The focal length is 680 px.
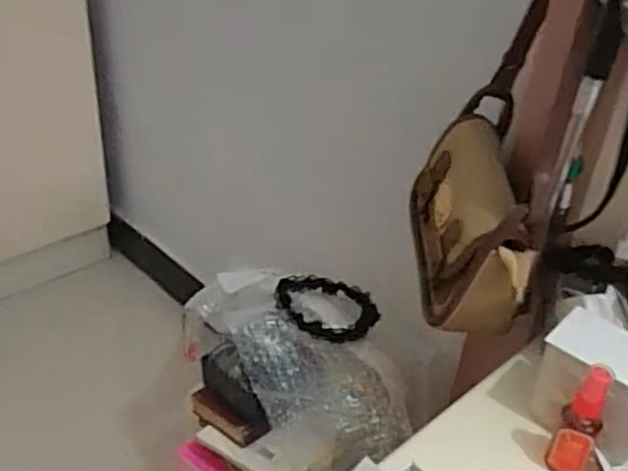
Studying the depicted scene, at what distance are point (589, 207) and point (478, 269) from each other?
0.121 metres

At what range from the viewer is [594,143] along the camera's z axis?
22.76 inches

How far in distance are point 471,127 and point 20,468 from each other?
94.5 cm

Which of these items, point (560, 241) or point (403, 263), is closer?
point (560, 241)

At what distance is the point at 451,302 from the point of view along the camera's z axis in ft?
1.999

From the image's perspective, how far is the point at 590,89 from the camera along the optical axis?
1.708 ft

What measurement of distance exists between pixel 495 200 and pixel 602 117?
11.3 centimetres

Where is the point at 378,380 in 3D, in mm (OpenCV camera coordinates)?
(73, 163, 760)

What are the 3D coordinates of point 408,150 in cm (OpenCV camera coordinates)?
(13.3, -12.1, 95.5)

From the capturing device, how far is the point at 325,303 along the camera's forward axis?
0.819 m

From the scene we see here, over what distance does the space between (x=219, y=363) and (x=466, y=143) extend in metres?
0.399

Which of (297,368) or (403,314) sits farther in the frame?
(403,314)

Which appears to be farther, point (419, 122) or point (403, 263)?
point (403, 263)

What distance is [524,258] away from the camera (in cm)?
56.1

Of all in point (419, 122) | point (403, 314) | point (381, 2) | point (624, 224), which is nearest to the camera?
point (624, 224)

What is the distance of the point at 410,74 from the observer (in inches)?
32.05

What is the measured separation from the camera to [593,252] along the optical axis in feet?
2.052

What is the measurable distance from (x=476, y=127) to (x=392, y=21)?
0.152 m

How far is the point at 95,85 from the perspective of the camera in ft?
3.798

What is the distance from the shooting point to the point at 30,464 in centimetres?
115.1

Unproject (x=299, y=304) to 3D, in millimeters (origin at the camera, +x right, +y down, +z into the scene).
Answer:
(-17, 81, 792)

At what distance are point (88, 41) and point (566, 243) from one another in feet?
2.691

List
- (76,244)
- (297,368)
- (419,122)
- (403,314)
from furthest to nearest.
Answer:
1. (76,244)
2. (403,314)
3. (419,122)
4. (297,368)
